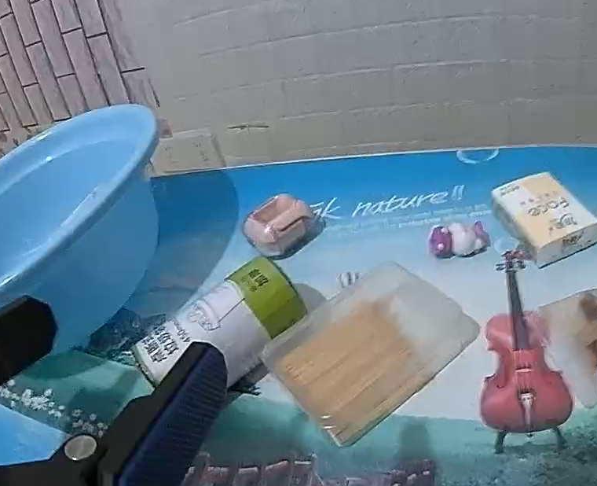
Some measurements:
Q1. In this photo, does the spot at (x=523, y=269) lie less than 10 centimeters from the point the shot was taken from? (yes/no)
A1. no

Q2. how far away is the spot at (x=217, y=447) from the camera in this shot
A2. 24.0 centimeters

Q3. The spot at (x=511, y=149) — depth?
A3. 36.3 centimeters

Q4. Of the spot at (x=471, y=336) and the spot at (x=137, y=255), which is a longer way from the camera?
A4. the spot at (x=137, y=255)

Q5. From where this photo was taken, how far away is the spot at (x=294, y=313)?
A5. 26.0 centimeters

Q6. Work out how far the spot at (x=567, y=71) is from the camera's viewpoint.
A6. 66.2 centimeters

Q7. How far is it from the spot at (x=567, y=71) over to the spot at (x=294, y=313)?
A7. 67.4 centimeters

